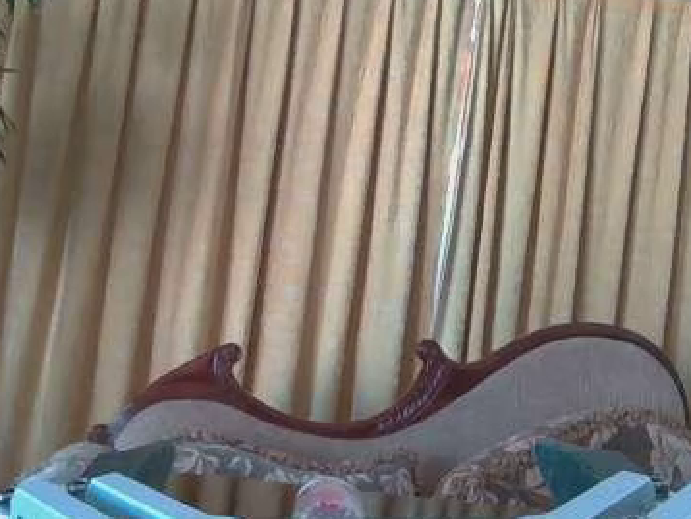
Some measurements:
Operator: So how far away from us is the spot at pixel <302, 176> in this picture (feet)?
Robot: 8.7 feet.
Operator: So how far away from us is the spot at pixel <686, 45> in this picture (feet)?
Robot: 9.6 feet.
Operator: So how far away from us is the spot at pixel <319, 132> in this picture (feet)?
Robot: 8.8 feet.
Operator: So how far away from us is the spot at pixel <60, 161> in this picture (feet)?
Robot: 8.3 feet.
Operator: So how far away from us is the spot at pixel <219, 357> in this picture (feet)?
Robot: 6.8 feet.
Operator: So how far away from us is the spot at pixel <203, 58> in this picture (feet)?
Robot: 8.7 feet.
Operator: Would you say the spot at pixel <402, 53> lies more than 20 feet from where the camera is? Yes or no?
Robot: No.
